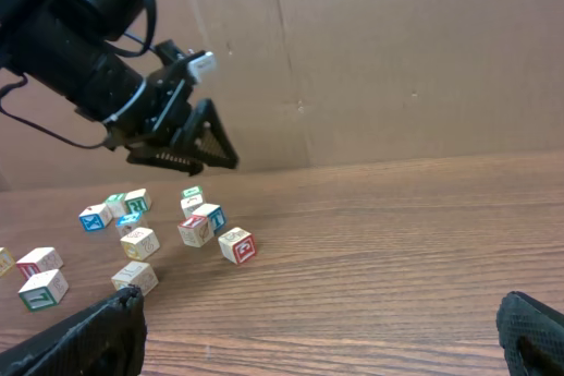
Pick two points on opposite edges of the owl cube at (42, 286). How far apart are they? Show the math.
Real size ~ 4.1 cm
Opposite edges: (38, 273), (49, 306)
Size in pixels = sqrt((49 - 38)**2 + (306 - 273)**2) = 35 px
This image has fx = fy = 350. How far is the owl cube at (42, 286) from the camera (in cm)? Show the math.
Distance from the camera = focal length * real size / size in pixels = 350 * 4.1 / 35 = 41.0 cm
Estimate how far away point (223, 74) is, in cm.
60.6
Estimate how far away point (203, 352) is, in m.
0.313
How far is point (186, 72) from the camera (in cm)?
36.5
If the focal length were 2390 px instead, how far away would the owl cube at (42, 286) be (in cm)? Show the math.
Distance from the camera = focal length * real size / size in pixels = 2390 * 4.1 / 35 = 280.0 cm
